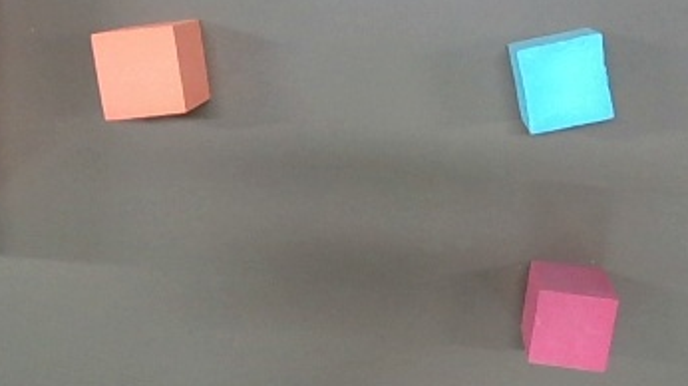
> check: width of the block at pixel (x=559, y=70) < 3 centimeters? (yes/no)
no
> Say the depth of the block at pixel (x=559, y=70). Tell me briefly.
52.4 centimeters or so.
